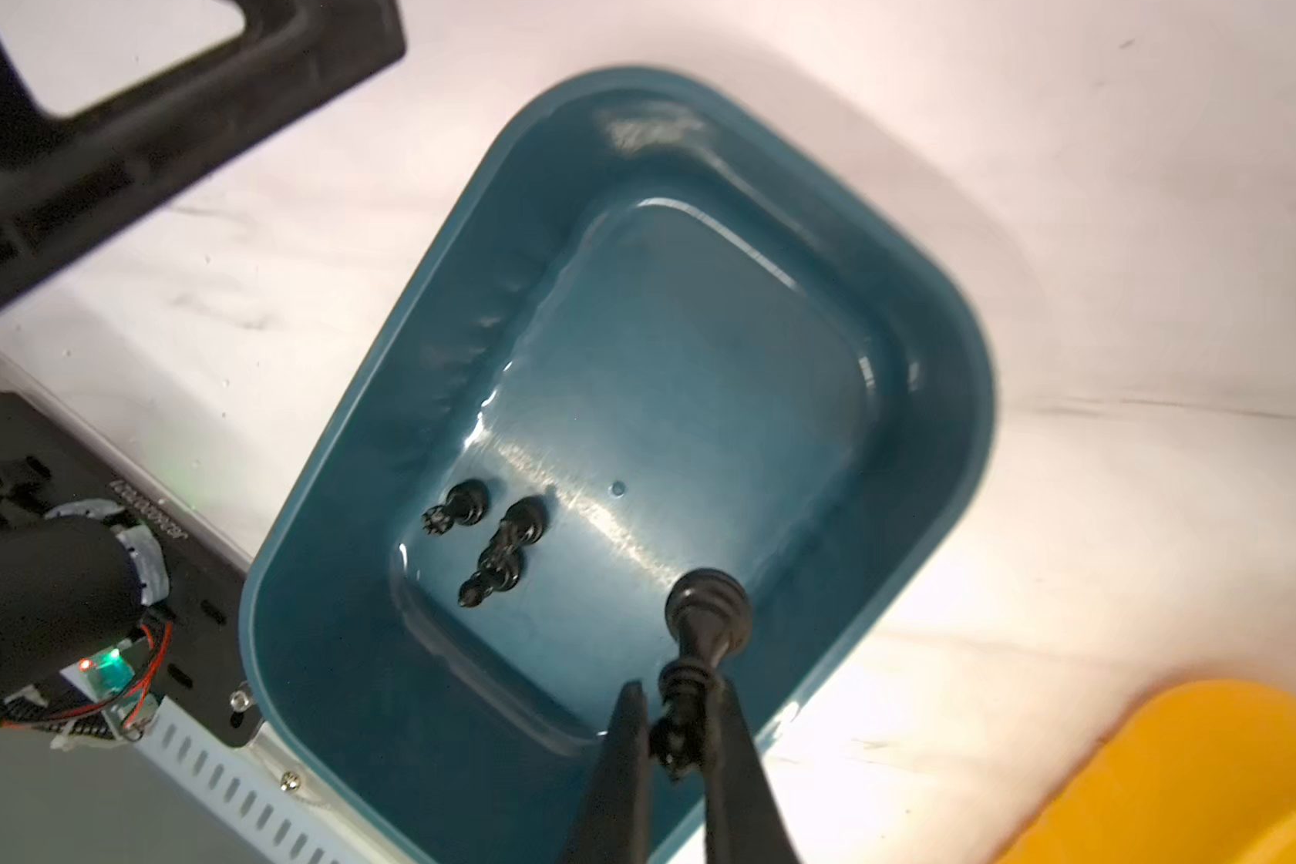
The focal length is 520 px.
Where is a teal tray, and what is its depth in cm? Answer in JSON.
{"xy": [936, 393], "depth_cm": 15.6}
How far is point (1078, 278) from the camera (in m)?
0.19
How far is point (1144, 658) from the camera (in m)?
0.20
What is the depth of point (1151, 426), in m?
0.19
